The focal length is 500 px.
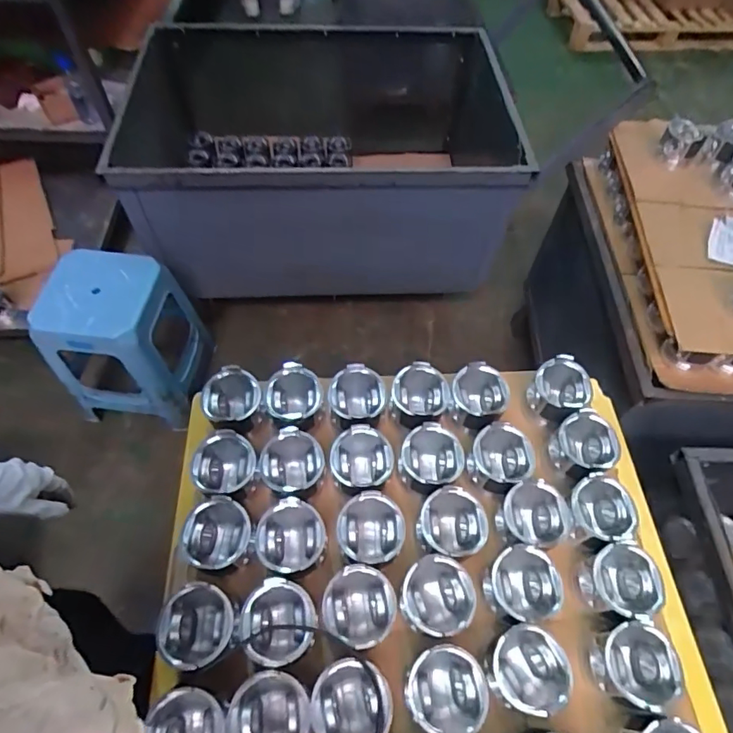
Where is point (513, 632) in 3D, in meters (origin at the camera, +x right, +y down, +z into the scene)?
(0.165, 0.300, 0.560)

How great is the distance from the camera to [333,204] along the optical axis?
4.255 ft

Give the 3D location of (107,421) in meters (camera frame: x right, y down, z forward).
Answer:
(-0.807, 0.171, 1.551)

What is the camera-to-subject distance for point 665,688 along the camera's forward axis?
1.774 ft

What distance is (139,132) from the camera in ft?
4.88

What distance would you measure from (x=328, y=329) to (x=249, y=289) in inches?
17.89

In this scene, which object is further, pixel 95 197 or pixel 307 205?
pixel 95 197

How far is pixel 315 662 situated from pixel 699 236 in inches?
42.13

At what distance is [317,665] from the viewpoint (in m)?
0.57

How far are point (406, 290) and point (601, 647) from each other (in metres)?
1.19

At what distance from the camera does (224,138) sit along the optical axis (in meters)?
1.65

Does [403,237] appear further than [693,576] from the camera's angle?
Yes

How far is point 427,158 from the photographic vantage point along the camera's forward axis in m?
1.96

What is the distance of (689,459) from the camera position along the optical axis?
2.823ft

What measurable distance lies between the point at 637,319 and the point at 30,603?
1.10 m

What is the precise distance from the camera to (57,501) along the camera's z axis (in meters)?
0.57

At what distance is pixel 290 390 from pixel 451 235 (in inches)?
34.67

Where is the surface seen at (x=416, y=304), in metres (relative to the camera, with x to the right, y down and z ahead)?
(0.188, -0.236, 1.879)

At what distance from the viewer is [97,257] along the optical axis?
1275 mm

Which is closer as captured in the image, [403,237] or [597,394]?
[597,394]

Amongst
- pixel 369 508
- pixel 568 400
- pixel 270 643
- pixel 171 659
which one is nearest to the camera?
pixel 171 659

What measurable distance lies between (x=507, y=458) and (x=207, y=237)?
3.334 ft

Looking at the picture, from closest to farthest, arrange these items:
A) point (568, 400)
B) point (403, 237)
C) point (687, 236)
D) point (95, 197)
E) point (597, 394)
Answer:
point (568, 400) → point (597, 394) → point (687, 236) → point (403, 237) → point (95, 197)
